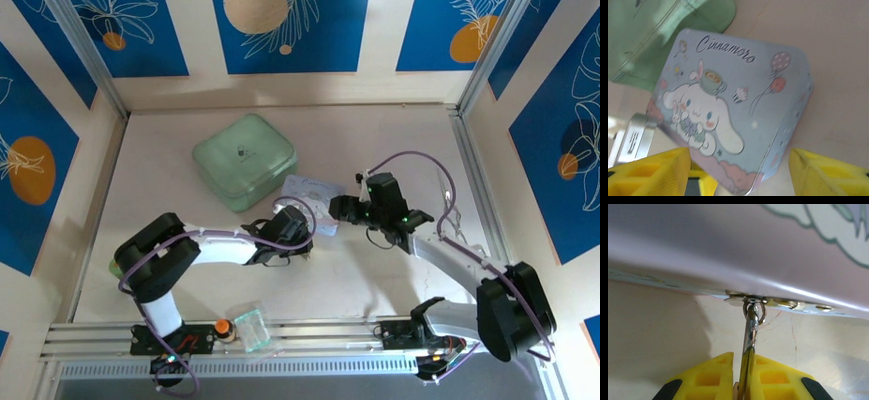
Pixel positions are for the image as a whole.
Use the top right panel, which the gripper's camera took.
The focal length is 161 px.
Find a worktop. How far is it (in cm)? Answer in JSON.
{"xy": [836, 40], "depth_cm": 18.2}
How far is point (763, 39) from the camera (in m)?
0.23
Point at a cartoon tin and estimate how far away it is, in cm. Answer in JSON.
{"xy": [730, 94], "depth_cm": 14.9}
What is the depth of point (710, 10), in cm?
23.3
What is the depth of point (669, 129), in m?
0.18
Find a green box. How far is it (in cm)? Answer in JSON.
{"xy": [653, 32], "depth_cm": 23.2}
